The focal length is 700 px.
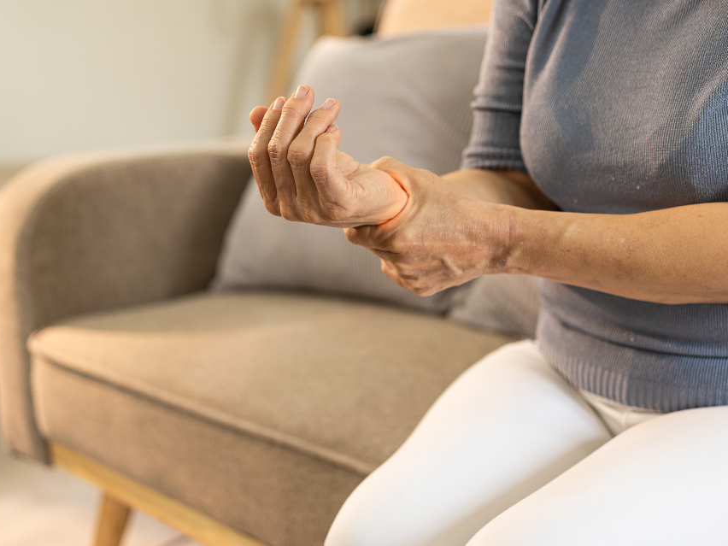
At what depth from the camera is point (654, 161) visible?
596 millimetres

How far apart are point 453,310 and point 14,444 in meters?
0.79

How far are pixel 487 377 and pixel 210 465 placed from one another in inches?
15.3

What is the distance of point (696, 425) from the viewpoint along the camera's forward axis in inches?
22.2

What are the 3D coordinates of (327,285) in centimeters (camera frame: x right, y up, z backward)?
(-6, -2, -122)

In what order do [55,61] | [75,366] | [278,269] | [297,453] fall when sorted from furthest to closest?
[55,61] → [278,269] → [75,366] → [297,453]

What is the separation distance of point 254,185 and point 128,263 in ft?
0.91

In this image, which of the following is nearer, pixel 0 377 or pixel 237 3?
pixel 0 377

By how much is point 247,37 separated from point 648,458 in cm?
300

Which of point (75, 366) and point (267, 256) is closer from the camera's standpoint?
point (75, 366)

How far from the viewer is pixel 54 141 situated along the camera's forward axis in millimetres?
2519

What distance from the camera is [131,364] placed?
0.99m

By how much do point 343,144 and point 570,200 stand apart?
570 mm

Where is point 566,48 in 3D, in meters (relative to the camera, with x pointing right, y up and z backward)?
(0.19, 0.22, -0.67)

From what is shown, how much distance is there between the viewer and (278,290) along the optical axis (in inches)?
51.1

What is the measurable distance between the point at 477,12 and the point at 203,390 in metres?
0.89

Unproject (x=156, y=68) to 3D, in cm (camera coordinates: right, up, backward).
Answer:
(-84, 82, -282)

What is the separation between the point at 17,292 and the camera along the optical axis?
112 centimetres

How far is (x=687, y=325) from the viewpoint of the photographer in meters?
0.61

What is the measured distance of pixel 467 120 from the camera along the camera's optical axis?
112 cm

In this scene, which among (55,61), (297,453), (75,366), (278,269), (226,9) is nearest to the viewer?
(297,453)

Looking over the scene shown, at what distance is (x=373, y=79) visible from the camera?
4.04ft

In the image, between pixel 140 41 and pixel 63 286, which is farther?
pixel 140 41
